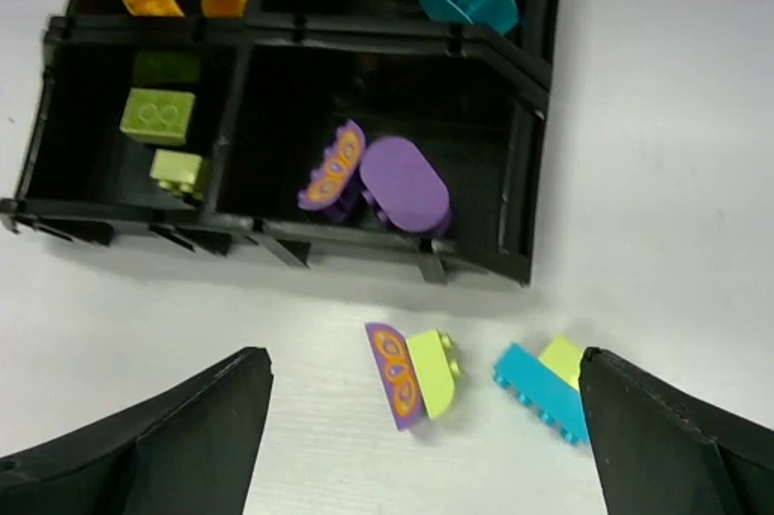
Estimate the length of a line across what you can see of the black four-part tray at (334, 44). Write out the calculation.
Physical size ≈ 32.0 cm
Edge pixels: (44, 54), (546, 106)
Size in pixels = √((546 - 44)² + (106 - 54)²) = 505 px
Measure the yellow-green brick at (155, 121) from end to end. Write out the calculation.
Physical size ≈ 3.7 cm
Edge pixels: (151, 143), (161, 90)
Size in pixels = √((161 - 151)² + (143 - 90)²) = 54 px
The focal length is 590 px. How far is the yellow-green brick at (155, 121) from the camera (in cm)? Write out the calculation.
Depth = focal length × physical size / size in pixels = 590 × 3.7 / 54 = 40.4 cm
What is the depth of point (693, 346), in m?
0.342
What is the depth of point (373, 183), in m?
0.352
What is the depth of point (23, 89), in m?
0.454
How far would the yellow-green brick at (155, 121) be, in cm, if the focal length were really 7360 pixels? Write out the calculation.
Depth = focal length × physical size / size in pixels = 7360 × 3.7 / 54 = 504.3 cm
